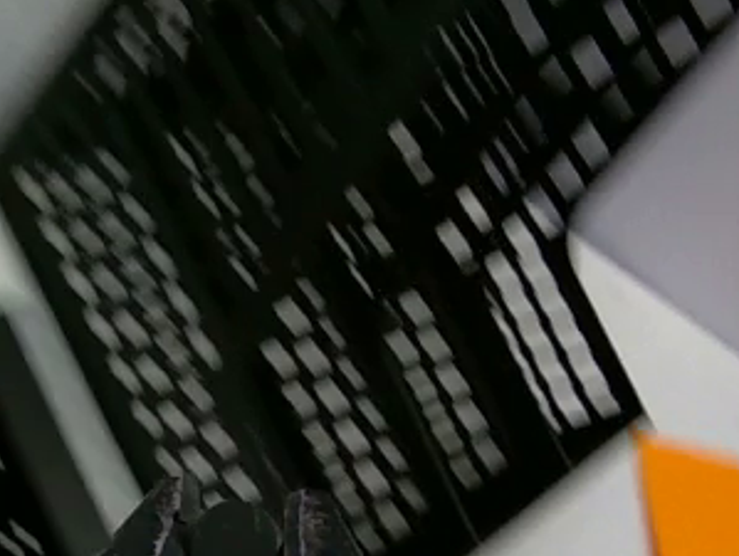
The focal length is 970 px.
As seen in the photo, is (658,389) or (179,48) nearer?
(179,48)

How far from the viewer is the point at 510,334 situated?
56.6 cm

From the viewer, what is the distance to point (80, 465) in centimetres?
26.5

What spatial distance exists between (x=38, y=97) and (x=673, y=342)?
1.741 ft

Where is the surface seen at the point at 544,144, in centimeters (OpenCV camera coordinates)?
(9.0, -6.8, 52.8)

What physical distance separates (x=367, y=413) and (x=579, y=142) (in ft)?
0.580

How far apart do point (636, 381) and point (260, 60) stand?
0.476m

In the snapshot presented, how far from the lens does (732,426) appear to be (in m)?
0.762

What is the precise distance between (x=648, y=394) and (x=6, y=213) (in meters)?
0.470

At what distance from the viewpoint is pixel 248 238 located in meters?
0.335

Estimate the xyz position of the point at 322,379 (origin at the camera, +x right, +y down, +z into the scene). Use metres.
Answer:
(-0.025, 0.053, 0.503)

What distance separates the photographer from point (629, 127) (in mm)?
502

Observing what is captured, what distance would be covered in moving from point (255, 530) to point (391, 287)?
443 mm

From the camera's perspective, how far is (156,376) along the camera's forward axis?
15.80 inches

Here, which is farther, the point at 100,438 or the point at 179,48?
the point at 100,438

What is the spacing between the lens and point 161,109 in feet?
1.126

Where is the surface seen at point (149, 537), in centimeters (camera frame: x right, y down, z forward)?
(-2.7, 3.1, 11.3)

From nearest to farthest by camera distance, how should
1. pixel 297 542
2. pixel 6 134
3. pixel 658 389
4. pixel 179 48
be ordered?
pixel 297 542 < pixel 179 48 < pixel 6 134 < pixel 658 389

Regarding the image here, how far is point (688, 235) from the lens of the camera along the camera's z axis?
2.398 ft

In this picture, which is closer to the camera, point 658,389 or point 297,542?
point 297,542

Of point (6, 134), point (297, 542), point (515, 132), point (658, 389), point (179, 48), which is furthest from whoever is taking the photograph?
point (658, 389)

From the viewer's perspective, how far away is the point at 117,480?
1.348 ft

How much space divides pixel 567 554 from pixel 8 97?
0.403m
